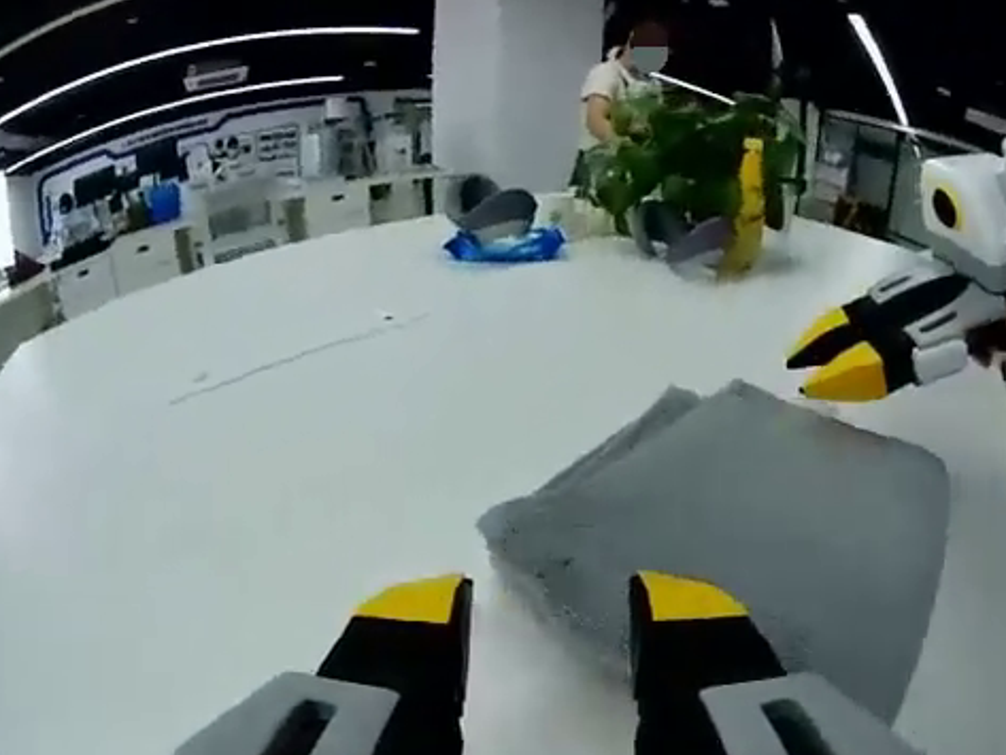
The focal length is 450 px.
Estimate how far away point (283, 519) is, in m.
0.194
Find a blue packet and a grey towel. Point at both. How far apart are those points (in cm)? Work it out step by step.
Blue packet: at (543, 243), depth ≈ 64.2 cm
Grey towel: at (811, 515), depth ≈ 18.1 cm
Gap across the image ≈ 29.5 cm
Depth gap = 64.2 - 18.1 = 46.1 cm
Distance = √(gap across the image² + depth gap²) = √(29.5² + 46.1²) = 54.7 cm
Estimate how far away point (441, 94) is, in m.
3.189
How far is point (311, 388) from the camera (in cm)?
31.1
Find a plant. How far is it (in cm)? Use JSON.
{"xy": [679, 147], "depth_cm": 61.7}
